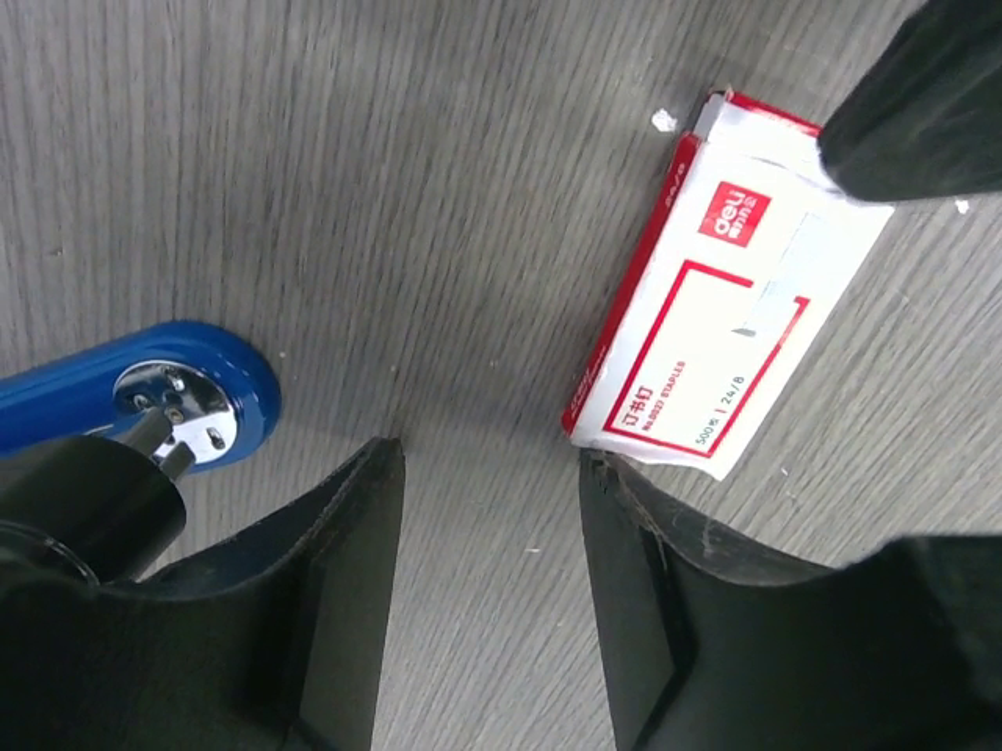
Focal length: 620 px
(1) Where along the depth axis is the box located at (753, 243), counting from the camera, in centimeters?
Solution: ~11.4 centimeters
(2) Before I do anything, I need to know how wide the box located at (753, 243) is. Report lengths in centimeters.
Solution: ~3.9 centimeters
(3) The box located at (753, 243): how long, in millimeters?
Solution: ~73 millimeters
